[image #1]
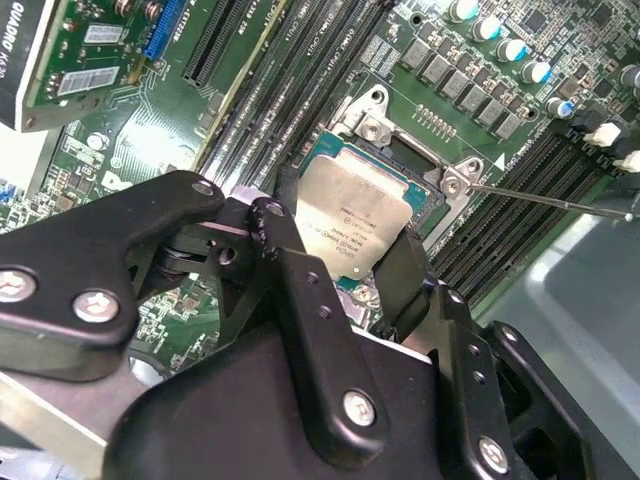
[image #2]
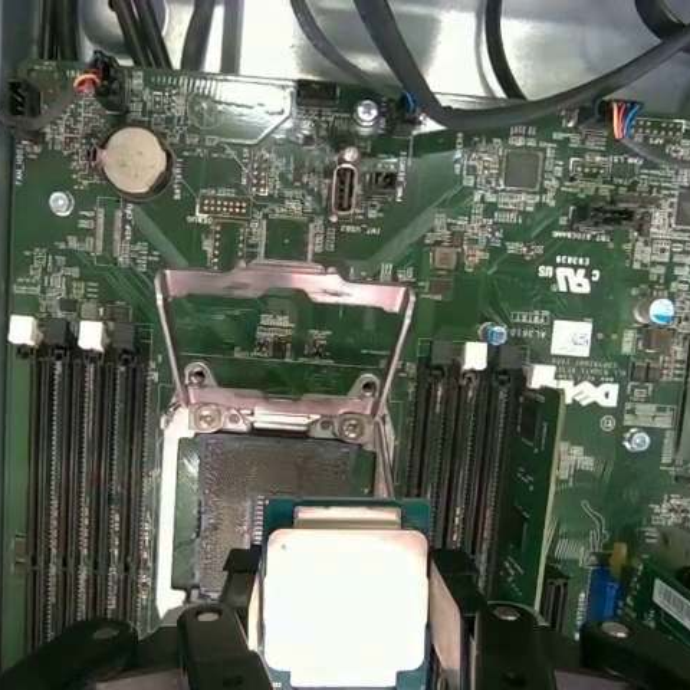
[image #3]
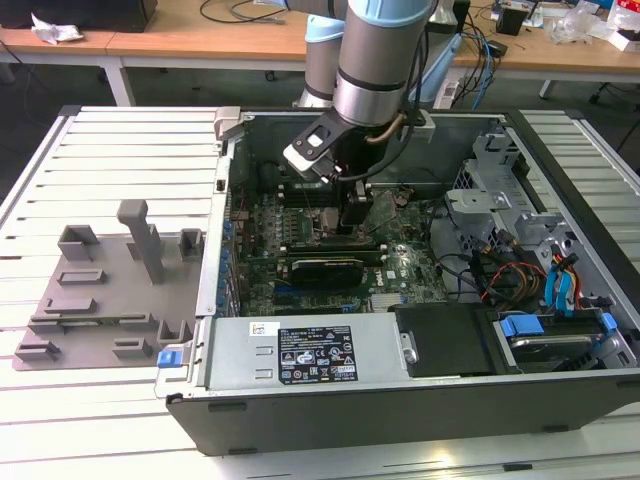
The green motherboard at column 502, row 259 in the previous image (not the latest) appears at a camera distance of 19 cm.
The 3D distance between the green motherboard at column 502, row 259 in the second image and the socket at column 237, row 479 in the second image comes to 11 cm.
